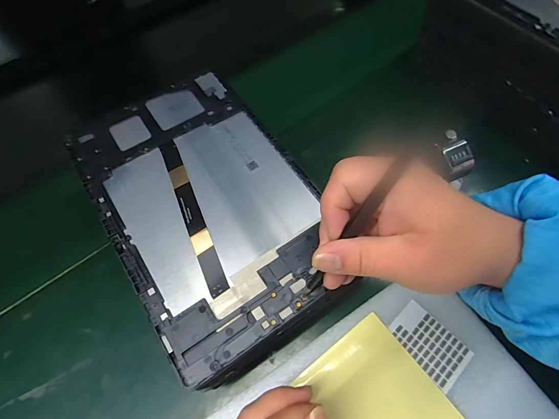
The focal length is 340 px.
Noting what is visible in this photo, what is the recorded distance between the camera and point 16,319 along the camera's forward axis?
31.5 cm

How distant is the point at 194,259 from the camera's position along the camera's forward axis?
9.69 inches

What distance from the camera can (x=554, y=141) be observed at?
340 mm

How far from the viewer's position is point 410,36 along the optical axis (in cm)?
42.4

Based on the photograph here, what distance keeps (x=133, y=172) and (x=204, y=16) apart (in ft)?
1.533

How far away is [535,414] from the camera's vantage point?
24.9cm

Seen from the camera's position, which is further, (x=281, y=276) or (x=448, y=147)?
(x=448, y=147)

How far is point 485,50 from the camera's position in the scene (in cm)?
34.4

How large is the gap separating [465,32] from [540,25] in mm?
70

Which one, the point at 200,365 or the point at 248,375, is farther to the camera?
the point at 248,375

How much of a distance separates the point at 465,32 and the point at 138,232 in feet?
1.250

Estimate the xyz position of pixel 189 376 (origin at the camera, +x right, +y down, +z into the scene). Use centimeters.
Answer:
(-5.5, 10.2, 21.0)

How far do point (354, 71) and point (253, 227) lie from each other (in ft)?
1.017

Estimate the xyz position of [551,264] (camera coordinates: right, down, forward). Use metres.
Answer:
(0.146, 0.029, 0.171)

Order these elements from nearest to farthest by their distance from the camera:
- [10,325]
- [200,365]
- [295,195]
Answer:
[200,365]
[295,195]
[10,325]

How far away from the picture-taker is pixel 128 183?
0.281 meters

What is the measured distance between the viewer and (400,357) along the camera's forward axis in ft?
0.885

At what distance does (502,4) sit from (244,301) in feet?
1.208

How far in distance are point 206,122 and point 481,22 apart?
29.4 centimetres

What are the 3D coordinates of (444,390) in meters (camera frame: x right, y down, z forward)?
(0.131, 0.143, 0.258)

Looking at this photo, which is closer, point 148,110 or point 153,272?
point 153,272

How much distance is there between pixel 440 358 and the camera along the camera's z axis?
269 millimetres

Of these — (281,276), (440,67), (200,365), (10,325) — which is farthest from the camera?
(440,67)
